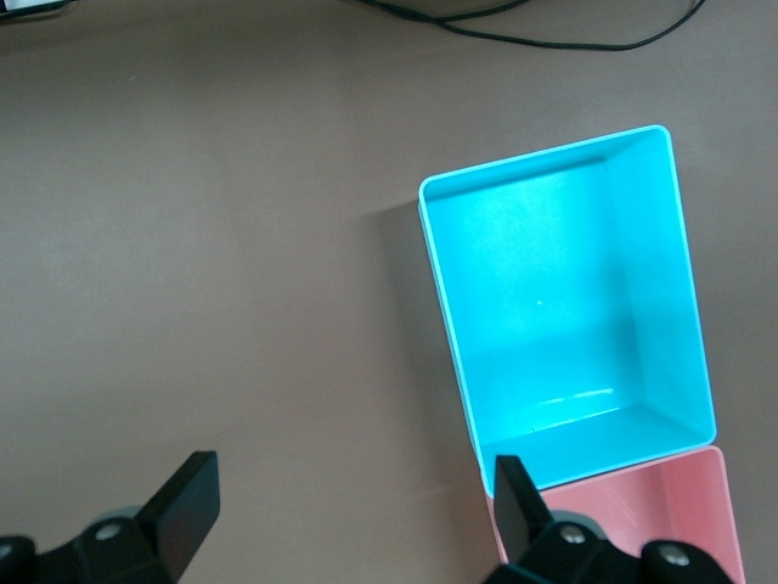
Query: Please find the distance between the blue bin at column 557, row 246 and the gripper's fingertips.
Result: 44 centimeters
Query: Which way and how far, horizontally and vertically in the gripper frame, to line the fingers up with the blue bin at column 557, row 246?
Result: 21 centimeters to the right, 7 centimeters up
